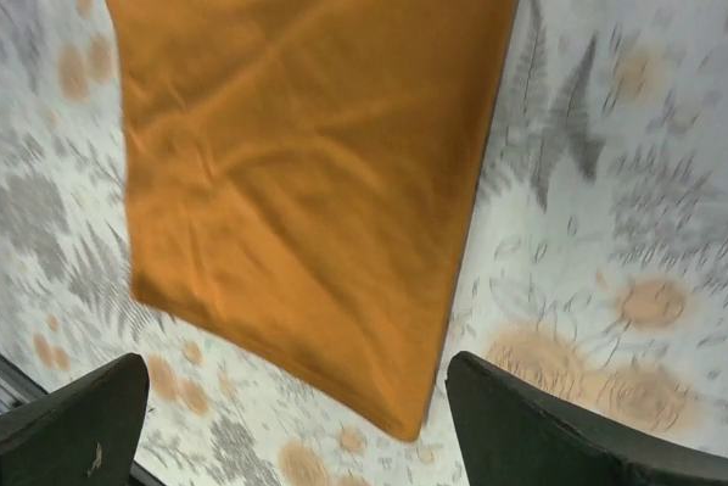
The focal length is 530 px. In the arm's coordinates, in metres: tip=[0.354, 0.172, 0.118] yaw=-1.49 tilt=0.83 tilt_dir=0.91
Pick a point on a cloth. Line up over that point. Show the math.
Cloth: pixel (307, 106)
Spot straight below the gripper: (462, 269)
Error right in the image ~ -0.085 m
Error up in the image ~ 0.068 m
Image right, in the arm's axes = (cos(yaw), sin(yaw)) = (cos(-1.49), sin(-1.49)) = (0.081, -0.997)
Image up, in the arm's axes = (-sin(yaw), cos(yaw)) = (0.997, 0.081)
Move = error right * image right + error up * image up = -0.085 * (0.081, -0.997) + 0.068 * (0.997, 0.081) = (0.061, 0.090) m
New position = tip + move = (0.354, 0.172) + (0.061, 0.090) = (0.415, 0.262) m
Distance to move = sqrt(0.061**2 + 0.090**2) = 0.109 m
Lined up to begin with (within 0.02 m)? 0.109 >= 0.02, so no
